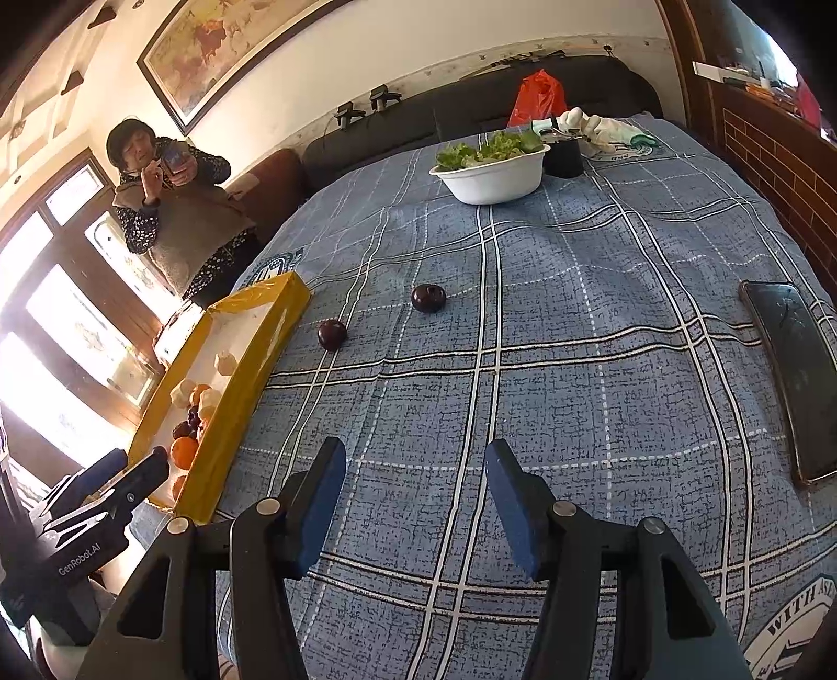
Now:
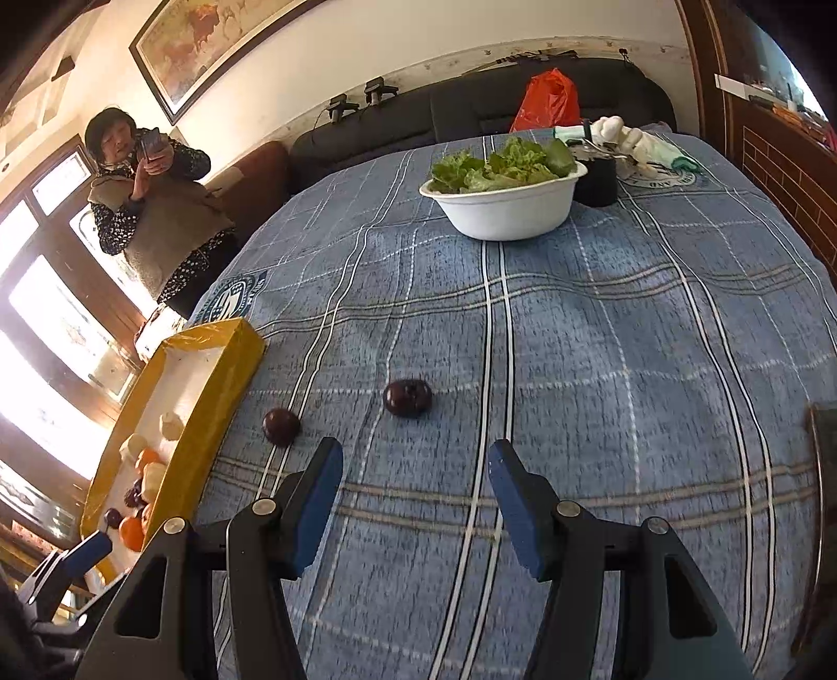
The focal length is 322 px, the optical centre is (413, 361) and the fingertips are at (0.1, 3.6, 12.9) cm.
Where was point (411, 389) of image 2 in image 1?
[431, 289]
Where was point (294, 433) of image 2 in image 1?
[342, 340]
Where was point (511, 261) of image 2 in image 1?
[498, 215]
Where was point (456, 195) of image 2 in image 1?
[453, 171]
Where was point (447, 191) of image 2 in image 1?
[448, 170]
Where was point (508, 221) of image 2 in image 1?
[493, 187]
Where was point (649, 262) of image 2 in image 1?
[598, 205]
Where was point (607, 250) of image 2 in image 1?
[568, 202]
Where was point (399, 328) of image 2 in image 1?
[419, 265]
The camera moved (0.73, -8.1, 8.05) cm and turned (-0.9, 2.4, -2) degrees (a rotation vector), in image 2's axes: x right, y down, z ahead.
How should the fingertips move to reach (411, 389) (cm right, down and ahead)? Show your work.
Same point in image 1: (431, 289)
Lens distortion: small
With the camera's turn undone = (431, 289) rotated by (0.9, -2.4, 2) degrees = (420, 284)
Parallax in y = 284 - 389 = -105 px
Pixels from centre = 284 - 361 = -77 px
Depth = (focal length × move down - pixels from centre × move ahead) / parallax = (322 × (-8.1) - (-77) × 8.05) / (-105) = (-2608.2 - (-619.85)) / (-105) = -1988.35 / (-105) = 18.9 cm
Right of the camera = (x - centre x) × depth / focal length = (411 - 413) × 18.9 / 322 = -0.1 cm
Down from the camera = (y - centre y) × depth / focal length = (389 - 361) × 18.9 / 322 = 1.6 cm
Offset = (right, down, depth) - fingertips = (-0.1, 1.6, 18.9) - (0.1, 3.6, 12.9) = (-0.2, -2.0, 6.0) cm
If I closed now, would that point be between the fingertips? no
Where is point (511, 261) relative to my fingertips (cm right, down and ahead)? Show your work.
Same point in image 1: (498, 215)
Lens distortion: too large to triangulate
Estimated depth ≈ 23.3 cm
Right of the camera ≈ 7.6 cm
Down from the camera ≈ -7.7 cm
Offset = (right, down, depth) - fingertips = (7.6, -7.7, 23.3) - (0.1, 3.6, 12.9) = (7.5, -11.3, 10.4) cm
If I closed now, would that point be between the fingertips? no
